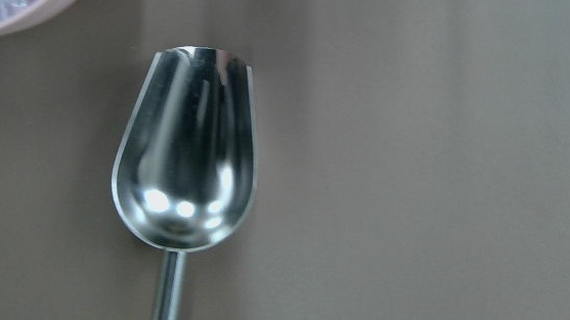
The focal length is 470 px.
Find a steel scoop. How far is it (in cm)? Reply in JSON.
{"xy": [182, 179], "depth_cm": 32.6}
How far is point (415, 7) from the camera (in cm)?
36.2
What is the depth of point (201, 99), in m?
0.341
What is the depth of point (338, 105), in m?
0.361
